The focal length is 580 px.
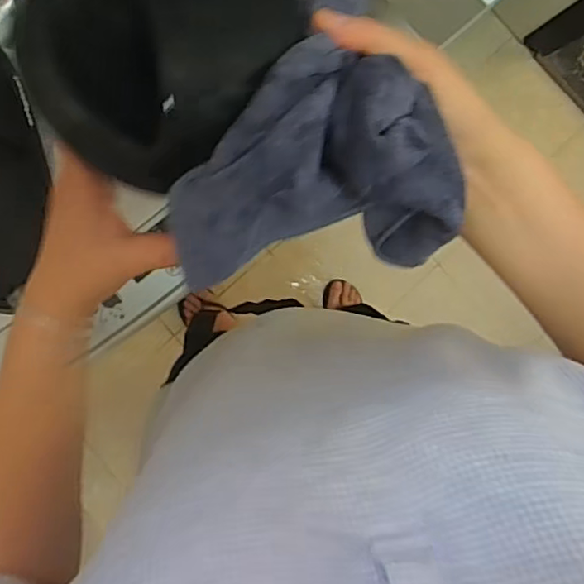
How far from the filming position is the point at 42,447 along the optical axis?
391 millimetres

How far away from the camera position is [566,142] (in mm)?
1550

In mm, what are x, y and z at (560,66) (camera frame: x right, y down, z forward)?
(728, -625, 1510)

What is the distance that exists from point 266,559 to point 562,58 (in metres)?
1.64

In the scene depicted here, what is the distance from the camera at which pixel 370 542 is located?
23.6 centimetres

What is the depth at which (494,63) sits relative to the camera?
150.9cm

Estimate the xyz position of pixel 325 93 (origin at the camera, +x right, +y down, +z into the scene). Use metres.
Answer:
(0.015, -0.093, 0.252)

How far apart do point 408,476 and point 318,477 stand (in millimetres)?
35

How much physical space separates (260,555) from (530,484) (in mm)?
100

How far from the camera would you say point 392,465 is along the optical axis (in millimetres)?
252

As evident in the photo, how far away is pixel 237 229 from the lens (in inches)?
10.51

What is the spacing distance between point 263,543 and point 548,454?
111mm

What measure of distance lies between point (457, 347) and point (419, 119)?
0.15m

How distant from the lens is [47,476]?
1.310 ft

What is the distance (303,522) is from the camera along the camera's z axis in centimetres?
24.3

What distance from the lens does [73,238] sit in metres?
0.33

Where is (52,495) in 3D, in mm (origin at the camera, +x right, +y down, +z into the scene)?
(-158, 124, 406)
